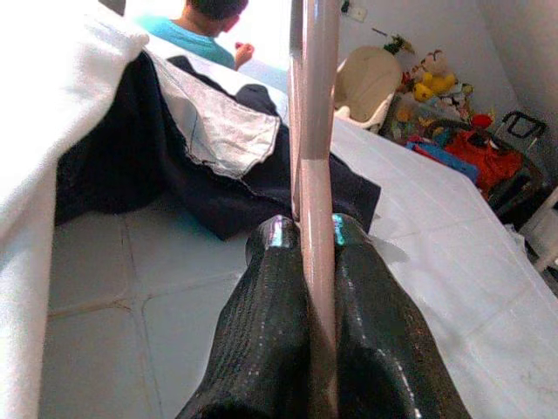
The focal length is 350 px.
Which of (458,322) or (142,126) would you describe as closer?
(142,126)

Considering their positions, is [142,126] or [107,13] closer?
[107,13]

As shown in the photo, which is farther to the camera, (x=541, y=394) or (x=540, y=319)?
(x=540, y=319)

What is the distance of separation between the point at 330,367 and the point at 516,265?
17.71 inches

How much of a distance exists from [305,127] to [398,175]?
48.4cm

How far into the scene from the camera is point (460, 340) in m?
0.249

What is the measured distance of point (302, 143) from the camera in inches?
3.12

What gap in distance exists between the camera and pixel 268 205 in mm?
240

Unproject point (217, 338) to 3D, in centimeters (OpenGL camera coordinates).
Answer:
(-1.0, -2.3, -6.0)

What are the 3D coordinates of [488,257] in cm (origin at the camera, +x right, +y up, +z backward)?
(24.1, -6.0, -40.1)

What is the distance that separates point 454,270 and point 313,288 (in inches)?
12.63

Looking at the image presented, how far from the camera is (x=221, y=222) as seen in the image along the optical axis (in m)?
0.227

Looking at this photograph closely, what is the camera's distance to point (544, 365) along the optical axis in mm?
263

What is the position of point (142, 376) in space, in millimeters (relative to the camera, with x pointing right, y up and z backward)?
(-55, -69, -141)

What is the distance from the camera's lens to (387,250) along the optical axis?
12.46 inches

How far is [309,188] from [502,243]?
0.487 metres

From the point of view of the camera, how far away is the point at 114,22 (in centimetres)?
14.5

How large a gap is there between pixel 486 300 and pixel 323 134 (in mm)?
311

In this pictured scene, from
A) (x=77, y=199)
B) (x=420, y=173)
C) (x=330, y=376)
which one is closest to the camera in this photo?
(x=330, y=376)

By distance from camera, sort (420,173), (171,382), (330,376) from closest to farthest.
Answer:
(330,376) < (171,382) < (420,173)

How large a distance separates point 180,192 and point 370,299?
16.6cm

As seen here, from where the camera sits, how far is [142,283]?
0.585 ft

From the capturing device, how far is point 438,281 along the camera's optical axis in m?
0.308
